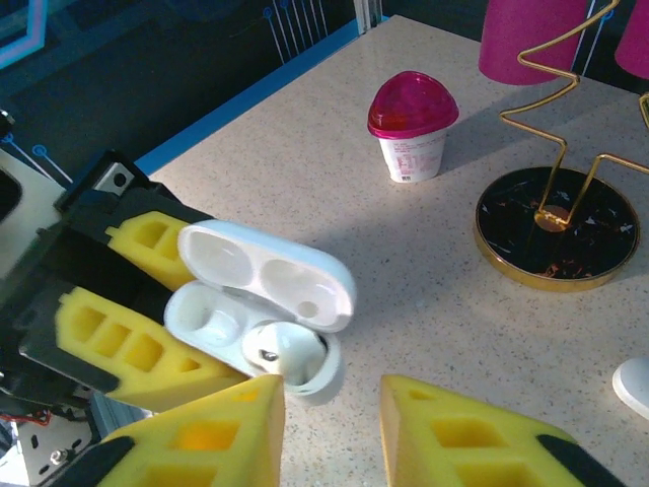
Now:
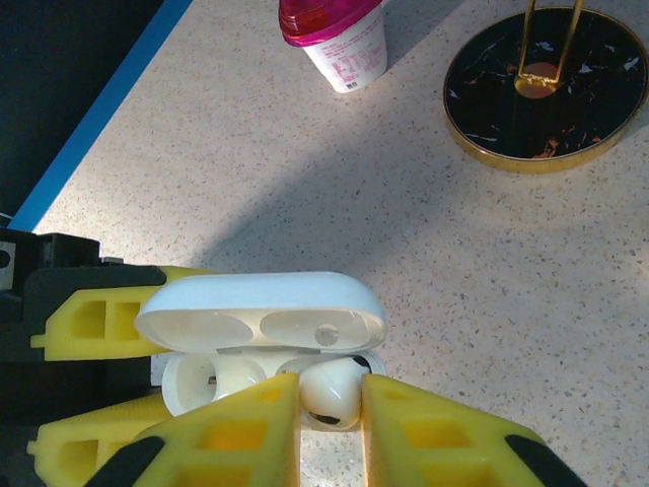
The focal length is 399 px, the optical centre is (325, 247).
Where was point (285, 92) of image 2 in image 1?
[350, 167]
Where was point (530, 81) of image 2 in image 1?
[547, 217]
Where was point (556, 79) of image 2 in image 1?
[566, 221]
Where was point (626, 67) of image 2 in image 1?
[621, 229]
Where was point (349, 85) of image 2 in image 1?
[403, 177]
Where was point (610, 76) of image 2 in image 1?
[608, 232]
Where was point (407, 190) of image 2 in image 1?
[428, 270]
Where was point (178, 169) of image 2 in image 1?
[243, 198]
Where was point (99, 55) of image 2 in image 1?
[208, 94]
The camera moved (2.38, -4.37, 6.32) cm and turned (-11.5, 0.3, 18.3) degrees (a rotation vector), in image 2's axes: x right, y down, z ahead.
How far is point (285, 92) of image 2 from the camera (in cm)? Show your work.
Same point in image 1: (350, 167)
Lens distortion: small
With the camera's turn undone = (350, 167) rotated by (11.5, -0.3, -18.3) degrees = (308, 77)
Disparity in x = 308 - 285 = 23 px
Pixels from centre = 308 - 325 = -17 px
Depth = (focal length * move right - pixels from centre * move ahead) / disparity = (399 * 2.38 - (-17) * 6.32) / 23 = (949.62 - (-107.44)) / 23 = 1057.06 / 23 = 46.0 cm
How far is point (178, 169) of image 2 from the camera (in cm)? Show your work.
Same point in image 1: (243, 198)
Lens distortion: small
With the camera's turn undone = (243, 198) rotated by (11.5, -0.3, -18.3) degrees = (213, 145)
Disparity in x = 213 - 178 = 35 px
Pixels from centre = 213 - 325 = -112 px
Depth = (focal length * move right - pixels from centre * move ahead) / disparity = (399 * 2.38 - (-112) * 6.32) / 35 = (949.62 - (-707.84)) / 35 = 1657.46 / 35 = 47.4 cm
